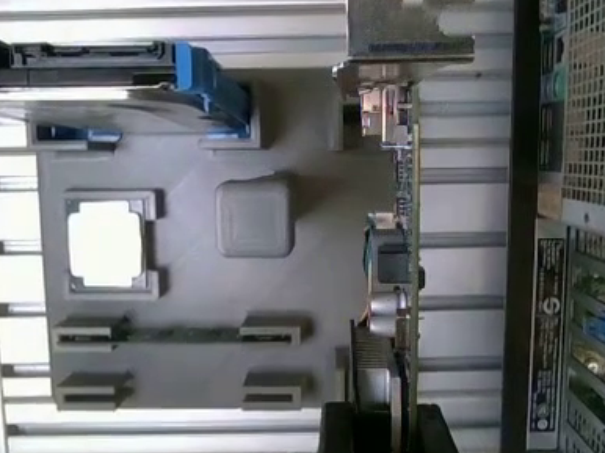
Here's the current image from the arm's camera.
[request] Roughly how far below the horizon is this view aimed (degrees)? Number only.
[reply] 83
